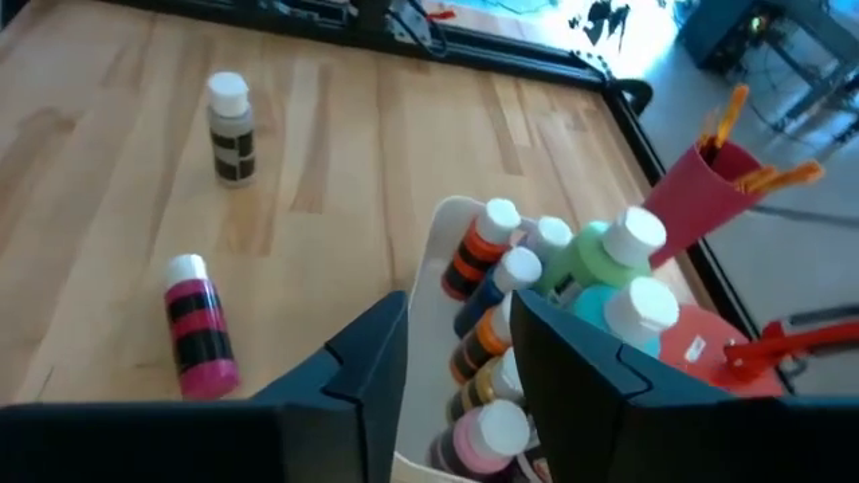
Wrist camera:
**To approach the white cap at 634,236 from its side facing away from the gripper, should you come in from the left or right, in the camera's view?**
right

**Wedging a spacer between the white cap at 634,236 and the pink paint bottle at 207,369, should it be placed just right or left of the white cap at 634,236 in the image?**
left

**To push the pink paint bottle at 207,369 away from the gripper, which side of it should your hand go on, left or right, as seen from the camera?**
right

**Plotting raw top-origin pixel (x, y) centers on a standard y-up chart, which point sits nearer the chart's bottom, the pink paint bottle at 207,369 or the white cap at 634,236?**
the white cap

